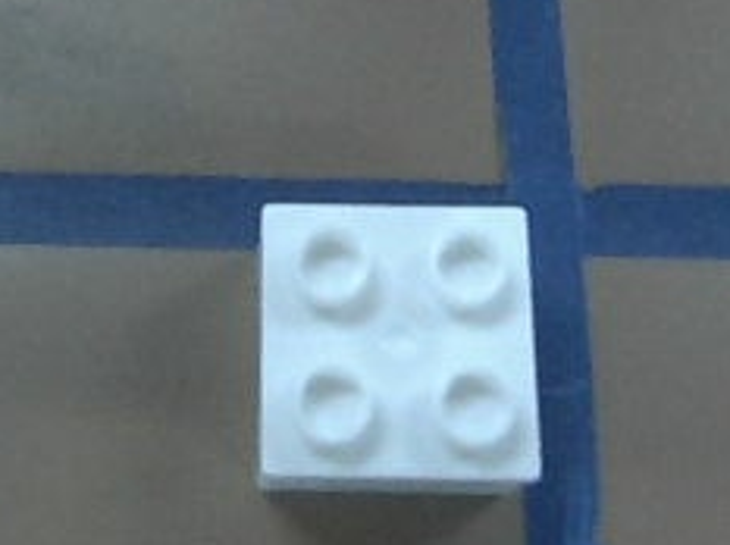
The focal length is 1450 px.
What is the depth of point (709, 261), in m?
0.19
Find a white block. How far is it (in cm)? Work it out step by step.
Location: (393, 336)
Opposite edges: (401, 208), (401, 490)
Apparent size = 490 - 208 = 282 px
Real size ≈ 3.2 cm
Depth = focal length * real size / apparent size = 1450 * 3.2 / 282 = 16.5 cm
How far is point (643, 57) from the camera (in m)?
0.20
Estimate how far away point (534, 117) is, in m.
0.20
